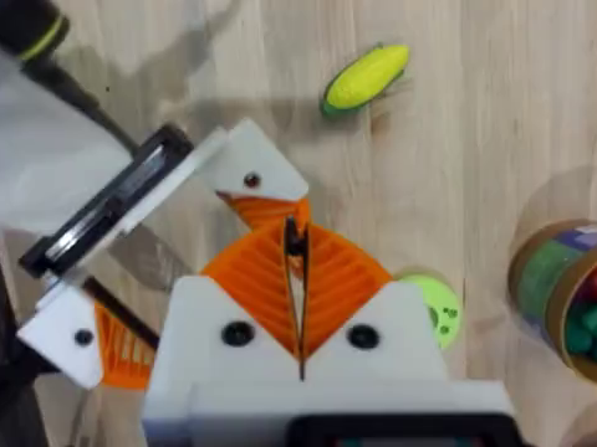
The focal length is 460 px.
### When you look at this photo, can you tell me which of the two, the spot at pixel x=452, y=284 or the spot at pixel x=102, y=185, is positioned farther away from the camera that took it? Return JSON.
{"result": "spot at pixel x=452, y=284"}

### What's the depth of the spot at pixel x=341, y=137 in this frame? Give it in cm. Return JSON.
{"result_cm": 43.0}

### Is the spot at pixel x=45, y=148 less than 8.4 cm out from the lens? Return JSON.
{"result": false}

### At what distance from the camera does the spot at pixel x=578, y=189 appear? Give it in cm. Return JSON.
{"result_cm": 47.6}

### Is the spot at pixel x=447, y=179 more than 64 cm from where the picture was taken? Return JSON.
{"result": false}

